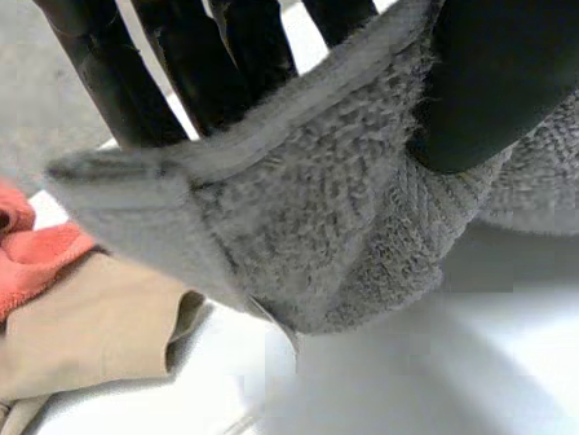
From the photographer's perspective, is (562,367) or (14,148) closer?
(562,367)

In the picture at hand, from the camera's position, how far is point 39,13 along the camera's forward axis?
0.59 m

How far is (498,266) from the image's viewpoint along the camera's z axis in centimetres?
21.8

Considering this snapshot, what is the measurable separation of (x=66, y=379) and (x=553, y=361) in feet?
0.72

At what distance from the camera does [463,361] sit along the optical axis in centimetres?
19.6

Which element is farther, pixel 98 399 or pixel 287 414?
pixel 98 399

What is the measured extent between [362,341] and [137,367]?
10.8 cm

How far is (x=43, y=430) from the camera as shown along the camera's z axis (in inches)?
10.72

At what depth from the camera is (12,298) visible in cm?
28.4

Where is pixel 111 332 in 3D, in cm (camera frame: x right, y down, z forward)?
(-8.8, 5.7, 25.8)

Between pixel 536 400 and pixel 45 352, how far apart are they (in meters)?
0.23

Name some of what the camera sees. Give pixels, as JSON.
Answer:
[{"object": "grey towel", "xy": [318, 202]}]

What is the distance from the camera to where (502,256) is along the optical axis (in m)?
0.22

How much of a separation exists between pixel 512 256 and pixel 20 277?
25.4 cm

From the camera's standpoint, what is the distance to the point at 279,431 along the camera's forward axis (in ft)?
0.68

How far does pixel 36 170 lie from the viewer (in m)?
0.65

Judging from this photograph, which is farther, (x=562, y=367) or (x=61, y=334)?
(x=61, y=334)

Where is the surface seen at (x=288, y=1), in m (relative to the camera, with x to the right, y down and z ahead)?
(-0.001, -0.306, 0.706)
